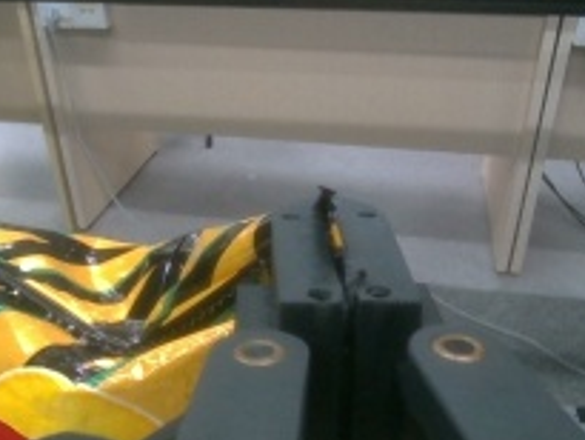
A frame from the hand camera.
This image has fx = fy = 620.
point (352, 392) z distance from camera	0.3 feet
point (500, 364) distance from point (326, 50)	4.4 feet
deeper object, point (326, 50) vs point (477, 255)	point (477, 255)
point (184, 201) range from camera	6.0 feet
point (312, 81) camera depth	4.5 feet
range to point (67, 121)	5.1 feet
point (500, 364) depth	0.2 feet
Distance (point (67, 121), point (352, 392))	5.2 feet
